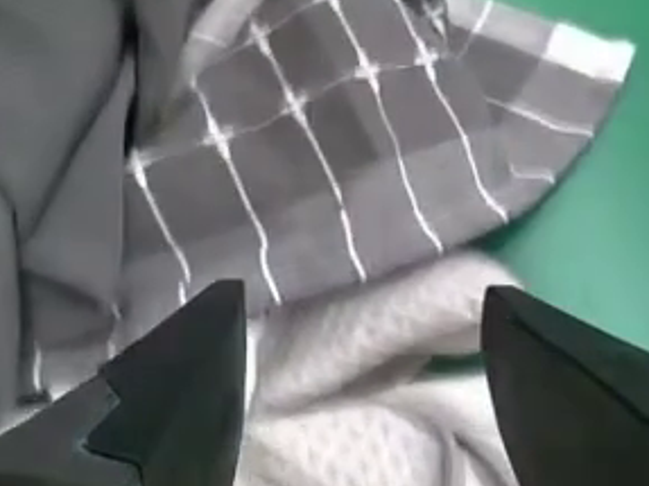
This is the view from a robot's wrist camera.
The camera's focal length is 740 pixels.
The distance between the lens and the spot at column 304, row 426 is 237 mm.
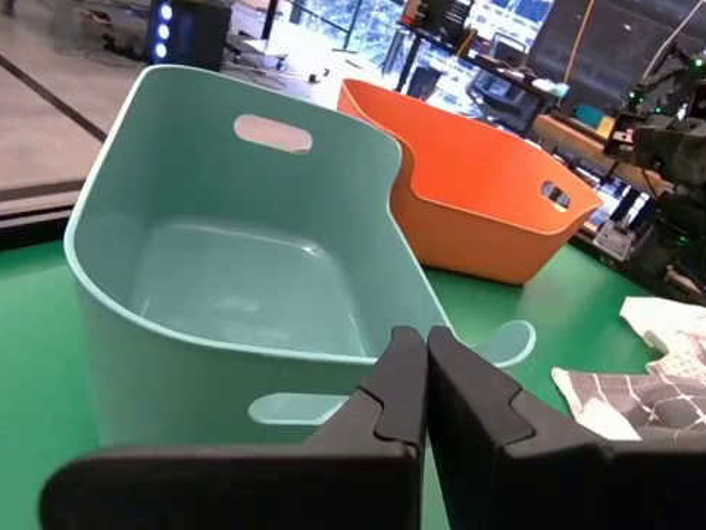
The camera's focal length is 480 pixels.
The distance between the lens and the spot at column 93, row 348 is 162 mm.
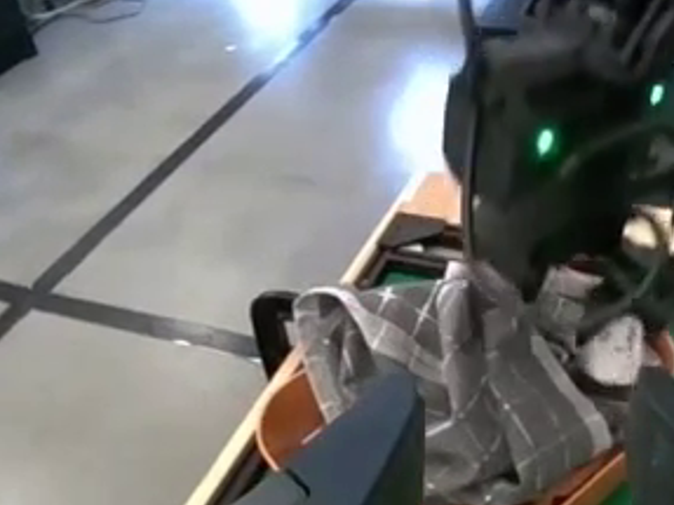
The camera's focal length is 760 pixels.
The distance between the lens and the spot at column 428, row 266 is 786 mm.
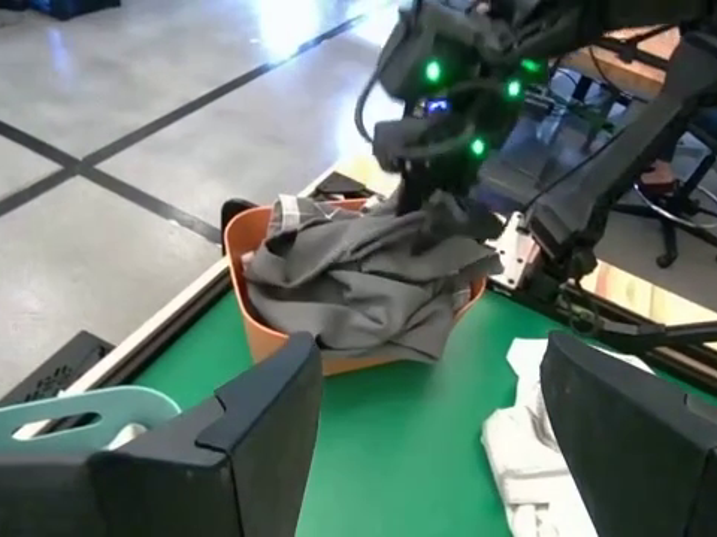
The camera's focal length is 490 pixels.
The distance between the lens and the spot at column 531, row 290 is 705 mm.
